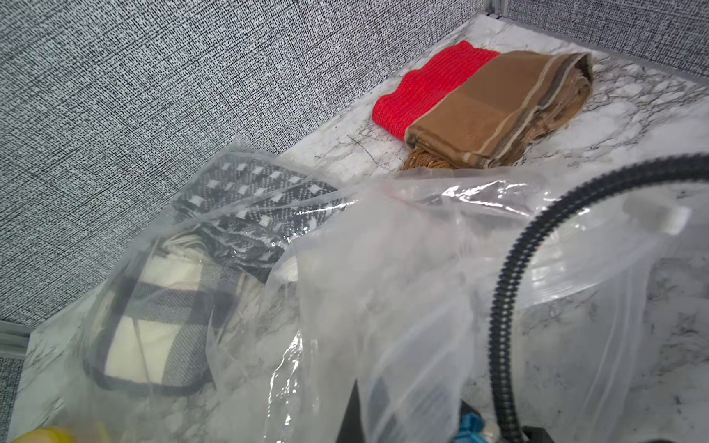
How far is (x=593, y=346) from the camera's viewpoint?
250 mm

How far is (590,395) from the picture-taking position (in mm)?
234

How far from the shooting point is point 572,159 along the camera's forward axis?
350 mm

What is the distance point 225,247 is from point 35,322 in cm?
51.4

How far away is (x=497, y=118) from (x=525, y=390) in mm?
301

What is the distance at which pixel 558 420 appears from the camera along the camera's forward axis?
9.15 inches

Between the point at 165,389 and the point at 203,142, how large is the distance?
378 mm

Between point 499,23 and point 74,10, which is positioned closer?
point 74,10

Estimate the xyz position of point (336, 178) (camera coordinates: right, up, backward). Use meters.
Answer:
(-0.029, 0.066, -0.461)

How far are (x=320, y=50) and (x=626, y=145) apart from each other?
1.600 feet

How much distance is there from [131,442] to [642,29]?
0.915 m

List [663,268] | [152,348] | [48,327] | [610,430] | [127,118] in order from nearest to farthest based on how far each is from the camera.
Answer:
1. [610,430]
2. [663,268]
3. [152,348]
4. [127,118]
5. [48,327]

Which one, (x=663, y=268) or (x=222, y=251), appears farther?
(x=222, y=251)

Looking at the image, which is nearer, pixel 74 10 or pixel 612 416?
pixel 612 416

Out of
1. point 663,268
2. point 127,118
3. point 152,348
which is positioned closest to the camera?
point 663,268

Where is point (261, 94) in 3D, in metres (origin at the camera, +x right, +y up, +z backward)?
(-0.171, 0.218, -0.518)

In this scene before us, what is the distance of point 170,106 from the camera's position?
466mm

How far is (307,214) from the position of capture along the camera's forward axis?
376 mm

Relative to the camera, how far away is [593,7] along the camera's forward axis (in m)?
0.466

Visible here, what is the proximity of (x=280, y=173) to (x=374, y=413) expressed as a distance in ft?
1.251

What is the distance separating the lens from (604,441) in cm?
21.7

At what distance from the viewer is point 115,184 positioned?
49.1 cm

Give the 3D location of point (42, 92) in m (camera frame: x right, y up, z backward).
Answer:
(-0.428, 0.164, -0.394)
